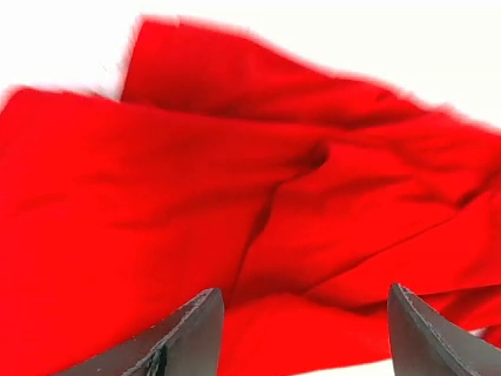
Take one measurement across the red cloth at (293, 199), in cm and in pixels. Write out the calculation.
Actual size: about 20.2 cm
Edges: (289, 59), (300, 371)
Apparent size = sqrt((300 - 289)^2 + (371 - 59)^2) = 312 px
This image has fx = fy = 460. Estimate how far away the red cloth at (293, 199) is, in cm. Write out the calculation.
Distance from the camera = focal length * actual size / apparent size = 460 * 20.2 / 312 = 29.8 cm
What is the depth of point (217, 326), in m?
0.143
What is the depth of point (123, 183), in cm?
25.4
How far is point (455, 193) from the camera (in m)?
0.345
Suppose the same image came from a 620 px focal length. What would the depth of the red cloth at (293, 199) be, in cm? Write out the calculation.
Distance from the camera = focal length * actual size / apparent size = 620 * 20.2 / 312 = 40.1 cm
